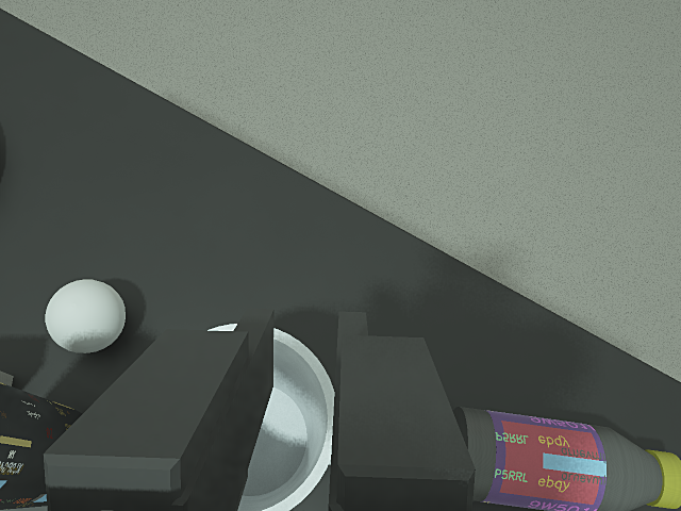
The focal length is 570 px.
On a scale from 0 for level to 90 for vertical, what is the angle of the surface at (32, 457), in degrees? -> 90 deg.
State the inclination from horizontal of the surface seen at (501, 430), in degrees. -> 29 deg.
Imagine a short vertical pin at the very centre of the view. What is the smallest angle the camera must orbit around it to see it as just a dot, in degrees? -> 22 deg.
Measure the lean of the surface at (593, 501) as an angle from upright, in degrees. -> 43 deg.
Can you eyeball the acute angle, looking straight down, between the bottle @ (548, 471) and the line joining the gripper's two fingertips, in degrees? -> 5 deg.
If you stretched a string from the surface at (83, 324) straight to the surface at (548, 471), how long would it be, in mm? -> 261 millimeters.
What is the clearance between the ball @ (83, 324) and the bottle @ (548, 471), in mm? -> 201 millimeters.
